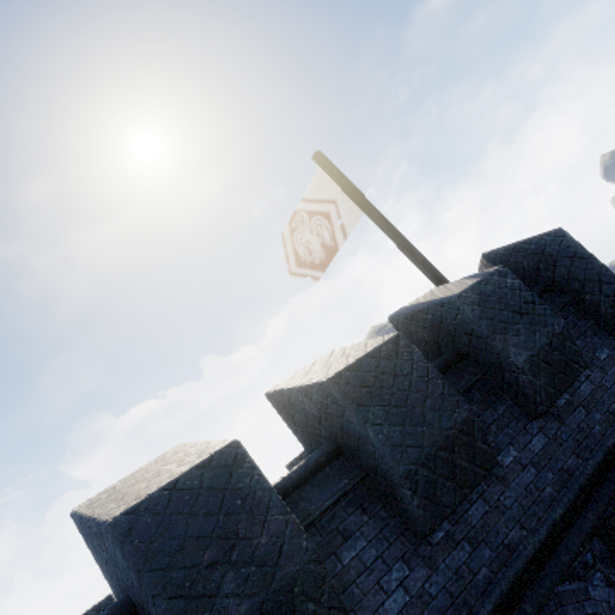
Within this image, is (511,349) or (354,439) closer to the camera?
(354,439)

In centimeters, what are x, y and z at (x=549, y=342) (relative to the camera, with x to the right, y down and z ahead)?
(319, 47, 757)

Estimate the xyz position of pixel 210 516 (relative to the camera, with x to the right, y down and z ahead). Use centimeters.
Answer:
(-82, 176, 460)

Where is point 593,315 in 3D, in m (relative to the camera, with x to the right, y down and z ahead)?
(4.52, 0.12, 9.08)

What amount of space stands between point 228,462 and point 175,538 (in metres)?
0.79

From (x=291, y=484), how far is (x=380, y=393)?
52.7 inches

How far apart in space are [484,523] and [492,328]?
2397mm

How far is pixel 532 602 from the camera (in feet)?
19.5

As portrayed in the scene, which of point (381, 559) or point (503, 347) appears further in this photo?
point (503, 347)

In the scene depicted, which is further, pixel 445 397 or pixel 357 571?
pixel 445 397

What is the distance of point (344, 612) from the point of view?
479cm

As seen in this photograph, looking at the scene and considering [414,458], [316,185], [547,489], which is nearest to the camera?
[414,458]

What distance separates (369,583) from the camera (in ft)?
17.5

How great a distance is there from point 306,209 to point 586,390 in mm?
6394

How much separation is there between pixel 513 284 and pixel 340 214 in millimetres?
4250

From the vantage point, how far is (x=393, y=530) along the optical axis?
5.73 metres

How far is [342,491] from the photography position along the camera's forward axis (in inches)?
223

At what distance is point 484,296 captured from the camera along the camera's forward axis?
25.0ft

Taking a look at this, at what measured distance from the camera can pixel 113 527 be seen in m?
4.27

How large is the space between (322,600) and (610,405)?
5410mm

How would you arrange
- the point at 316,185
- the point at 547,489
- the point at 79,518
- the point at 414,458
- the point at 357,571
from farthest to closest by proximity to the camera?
the point at 316,185
the point at 547,489
the point at 414,458
the point at 357,571
the point at 79,518

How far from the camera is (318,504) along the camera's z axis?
18.0 feet

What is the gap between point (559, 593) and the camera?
6493mm
